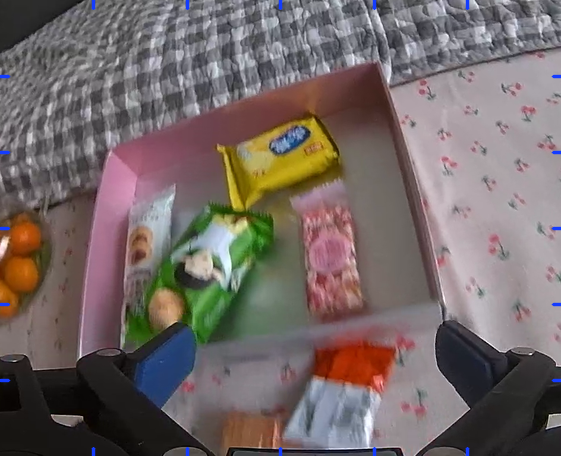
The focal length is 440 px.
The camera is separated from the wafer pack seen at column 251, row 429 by 239 mm.
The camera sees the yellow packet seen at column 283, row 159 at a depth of 320 mm.
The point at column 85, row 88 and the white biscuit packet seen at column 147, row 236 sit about 215 mm from each other.
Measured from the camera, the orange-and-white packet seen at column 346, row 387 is 240 mm away.
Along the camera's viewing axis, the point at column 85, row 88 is 432 mm out.
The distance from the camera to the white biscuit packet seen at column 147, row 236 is 333 mm.
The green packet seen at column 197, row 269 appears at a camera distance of 271 mm.
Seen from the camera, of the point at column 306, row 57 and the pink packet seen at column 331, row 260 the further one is the point at column 306, row 57.
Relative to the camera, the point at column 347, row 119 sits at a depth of 347 mm.
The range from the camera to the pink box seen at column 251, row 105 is 347 mm.
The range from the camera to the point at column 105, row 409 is 71 mm.
